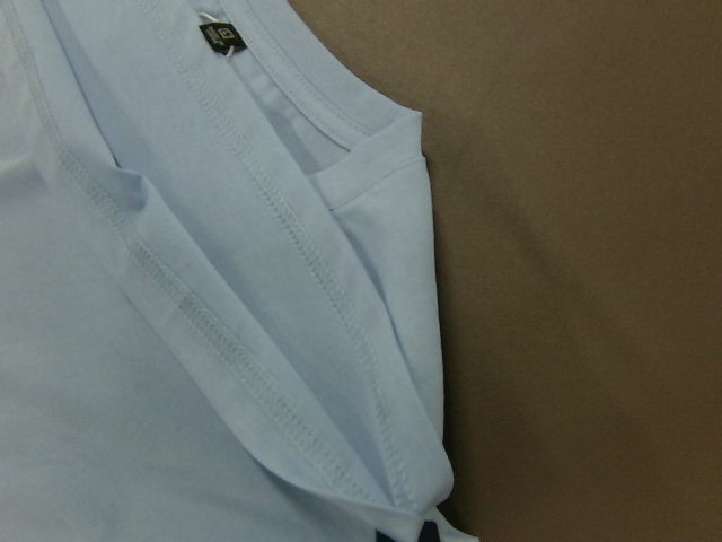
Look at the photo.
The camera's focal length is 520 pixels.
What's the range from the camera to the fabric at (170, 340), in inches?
8.2
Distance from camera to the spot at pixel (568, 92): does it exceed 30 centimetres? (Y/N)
N
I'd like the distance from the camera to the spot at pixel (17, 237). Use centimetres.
22.9
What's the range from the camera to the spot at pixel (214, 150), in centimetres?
21.7
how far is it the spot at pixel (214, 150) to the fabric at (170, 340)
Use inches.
3.1
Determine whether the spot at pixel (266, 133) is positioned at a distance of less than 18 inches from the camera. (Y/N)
Y
